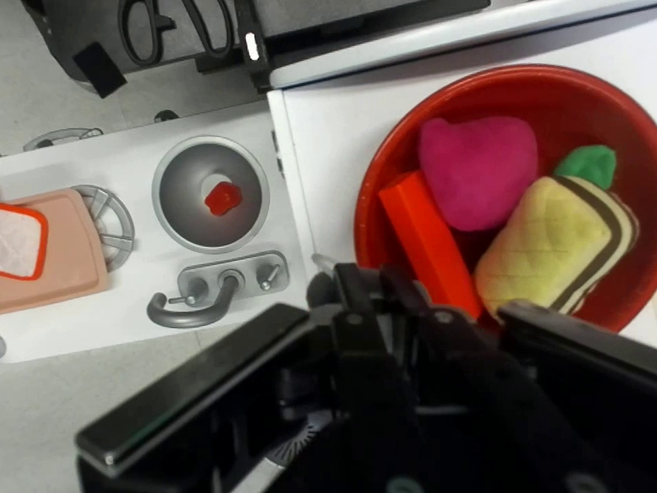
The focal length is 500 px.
Question: If this image were split down the middle into two tiles, which tile would hold the part of the red bowl at <577, 110>, left or right?
Answer: right

Question: Pushed sideways the short way to the frame's border, which border does the pink toy hit, left or right?
Answer: right

